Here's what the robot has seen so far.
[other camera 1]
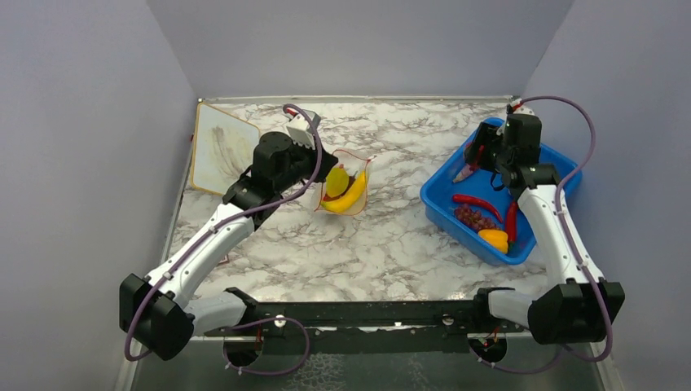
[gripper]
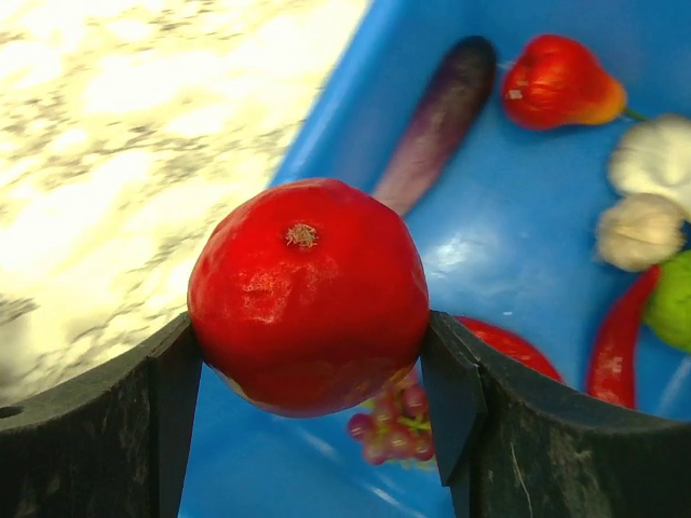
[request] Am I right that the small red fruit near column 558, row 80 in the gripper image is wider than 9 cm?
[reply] no
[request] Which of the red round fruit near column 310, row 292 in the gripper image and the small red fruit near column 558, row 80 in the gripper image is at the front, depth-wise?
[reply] the red round fruit
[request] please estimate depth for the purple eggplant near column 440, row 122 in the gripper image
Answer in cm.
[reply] 31.1 cm
